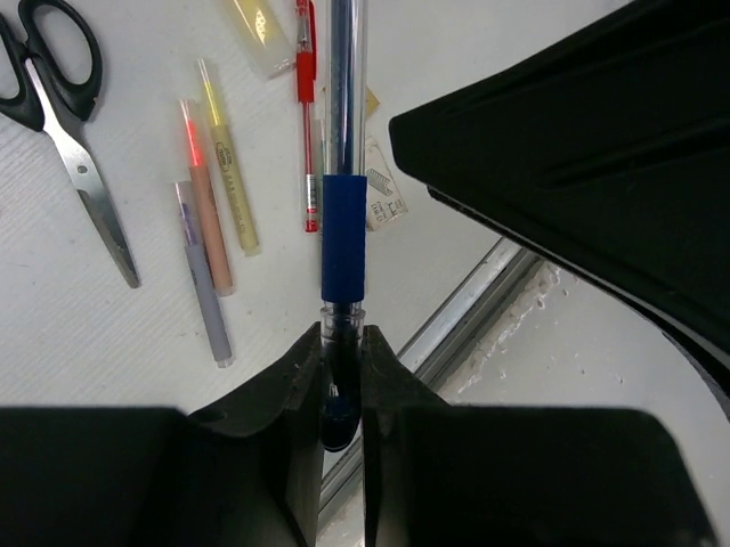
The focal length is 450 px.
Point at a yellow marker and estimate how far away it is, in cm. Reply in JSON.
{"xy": [219, 125], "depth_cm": 26.3}
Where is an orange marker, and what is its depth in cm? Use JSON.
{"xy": [196, 156], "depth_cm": 26.0}
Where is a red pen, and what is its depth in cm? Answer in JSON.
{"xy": [308, 63], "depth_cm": 27.8}
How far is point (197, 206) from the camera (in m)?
0.266
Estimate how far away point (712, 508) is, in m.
0.573
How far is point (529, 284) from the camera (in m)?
0.390
